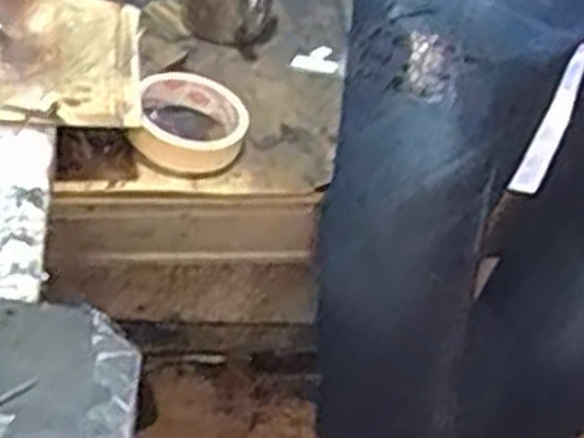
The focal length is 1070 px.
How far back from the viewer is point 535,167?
0.854 metres

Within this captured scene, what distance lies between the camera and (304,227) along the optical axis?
0.846 meters

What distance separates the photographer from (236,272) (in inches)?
65.79

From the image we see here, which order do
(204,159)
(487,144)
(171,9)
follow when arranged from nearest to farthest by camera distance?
(487,144)
(204,159)
(171,9)

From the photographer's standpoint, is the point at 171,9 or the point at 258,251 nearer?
the point at 258,251

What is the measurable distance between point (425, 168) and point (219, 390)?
3.239 ft

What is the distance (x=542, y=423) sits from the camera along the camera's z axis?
3.083ft

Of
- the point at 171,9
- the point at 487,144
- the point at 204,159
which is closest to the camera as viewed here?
the point at 487,144

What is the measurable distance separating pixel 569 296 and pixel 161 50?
1.260 feet

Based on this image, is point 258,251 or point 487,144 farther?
point 258,251

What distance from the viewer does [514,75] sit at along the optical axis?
0.710m

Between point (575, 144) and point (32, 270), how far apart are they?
38.7cm

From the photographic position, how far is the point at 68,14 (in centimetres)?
82.4

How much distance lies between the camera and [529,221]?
0.845 metres

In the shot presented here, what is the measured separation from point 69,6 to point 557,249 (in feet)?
1.385

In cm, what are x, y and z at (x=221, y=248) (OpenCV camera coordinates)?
(-5.6, 2.3, 85.2)

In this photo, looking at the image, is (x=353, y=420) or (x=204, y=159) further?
(x=353, y=420)

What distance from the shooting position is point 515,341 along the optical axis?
2.996 feet

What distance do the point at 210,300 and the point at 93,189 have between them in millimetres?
915

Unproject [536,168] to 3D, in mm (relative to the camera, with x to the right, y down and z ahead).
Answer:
(188, -40, 854)

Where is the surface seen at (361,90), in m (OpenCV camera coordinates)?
(0.050, -0.094, 0.783)

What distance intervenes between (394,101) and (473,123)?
61 millimetres

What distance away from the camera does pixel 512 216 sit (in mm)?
854
